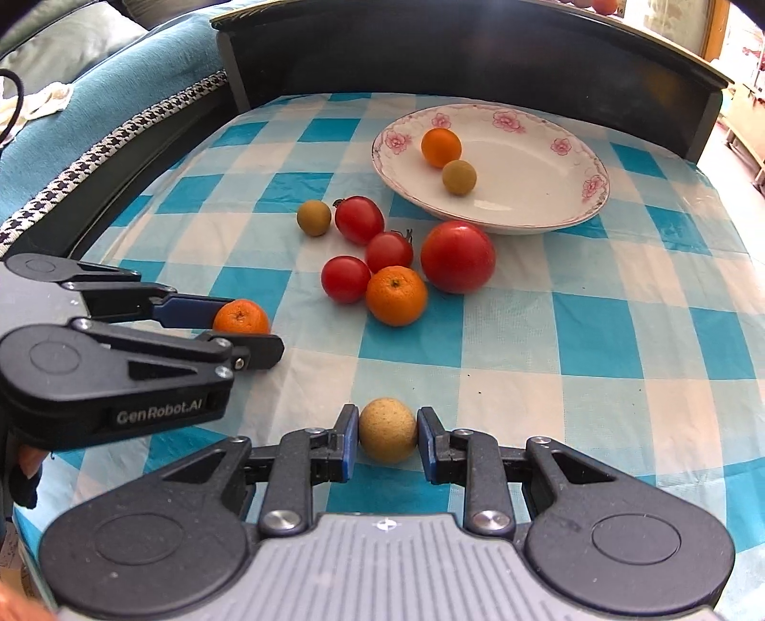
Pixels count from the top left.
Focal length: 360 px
### Bucketing x into two bins where bin 0 is the left half, which does the part of the white plate at (540, 179) fall in, column 0 or column 1?
Column 1.

### If I push the white plate at (540, 179) from its left side, will it move toward the centre or away from the centre of the photo?
Away from the centre.

